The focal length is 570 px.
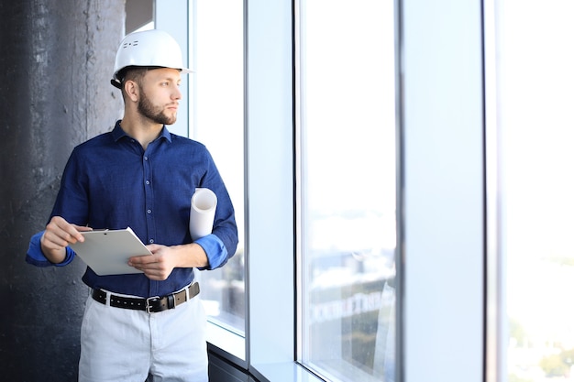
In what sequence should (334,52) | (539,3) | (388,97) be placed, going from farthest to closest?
(334,52) > (388,97) > (539,3)

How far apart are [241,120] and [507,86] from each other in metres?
1.75

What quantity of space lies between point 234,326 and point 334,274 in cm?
105

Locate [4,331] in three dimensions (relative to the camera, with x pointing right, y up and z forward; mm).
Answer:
(-1363, -676, 2748)

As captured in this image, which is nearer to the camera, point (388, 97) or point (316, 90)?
point (388, 97)

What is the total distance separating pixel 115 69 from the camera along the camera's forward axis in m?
2.06

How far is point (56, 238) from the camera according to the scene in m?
1.73

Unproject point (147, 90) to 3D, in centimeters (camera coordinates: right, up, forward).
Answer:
(-49, 35, 200)

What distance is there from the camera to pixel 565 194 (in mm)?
1366

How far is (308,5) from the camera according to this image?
2.52 m

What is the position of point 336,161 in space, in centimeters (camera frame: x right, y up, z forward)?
(20, 12, 231)

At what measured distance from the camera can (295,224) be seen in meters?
2.59

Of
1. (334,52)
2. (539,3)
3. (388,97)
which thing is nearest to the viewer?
(539,3)

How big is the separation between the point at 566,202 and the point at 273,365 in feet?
5.13

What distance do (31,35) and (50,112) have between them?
0.38 metres

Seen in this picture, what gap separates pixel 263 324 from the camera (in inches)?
100

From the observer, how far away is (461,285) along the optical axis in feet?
4.97

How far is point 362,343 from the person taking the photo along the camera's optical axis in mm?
2102

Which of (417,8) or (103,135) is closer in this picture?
(417,8)

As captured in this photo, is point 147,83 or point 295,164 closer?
point 147,83

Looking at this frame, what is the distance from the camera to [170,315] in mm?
1961

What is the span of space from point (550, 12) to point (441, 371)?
3.16 feet

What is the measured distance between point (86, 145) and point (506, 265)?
4.75 feet
